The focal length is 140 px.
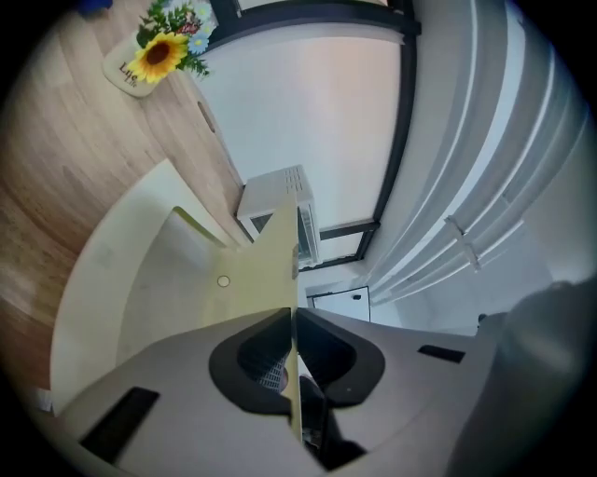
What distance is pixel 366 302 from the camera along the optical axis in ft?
6.417

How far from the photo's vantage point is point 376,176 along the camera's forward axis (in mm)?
1006

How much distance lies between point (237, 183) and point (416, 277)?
1.926 metres

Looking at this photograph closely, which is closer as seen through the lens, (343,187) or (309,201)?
(309,201)

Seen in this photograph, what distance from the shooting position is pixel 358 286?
2.448m

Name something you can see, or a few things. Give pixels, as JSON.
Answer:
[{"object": "thin lid", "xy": [266, 269]}]

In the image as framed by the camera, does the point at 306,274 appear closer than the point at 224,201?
No

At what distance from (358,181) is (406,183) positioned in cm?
37.0

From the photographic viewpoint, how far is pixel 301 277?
7.310 ft

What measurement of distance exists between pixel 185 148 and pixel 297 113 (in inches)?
25.90

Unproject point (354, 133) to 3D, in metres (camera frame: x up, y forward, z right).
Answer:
(0.666, 0.723, 0.375)

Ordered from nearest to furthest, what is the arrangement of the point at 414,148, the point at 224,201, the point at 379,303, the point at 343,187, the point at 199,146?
the point at 199,146
the point at 224,201
the point at 414,148
the point at 343,187
the point at 379,303

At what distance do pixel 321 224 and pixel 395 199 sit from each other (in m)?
0.751

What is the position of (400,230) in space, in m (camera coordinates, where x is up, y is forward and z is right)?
(0.077, 1.090, 0.946)

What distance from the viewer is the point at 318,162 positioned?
884 mm

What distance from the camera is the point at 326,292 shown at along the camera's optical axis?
2310mm

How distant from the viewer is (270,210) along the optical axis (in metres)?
0.416

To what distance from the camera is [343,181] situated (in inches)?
40.47
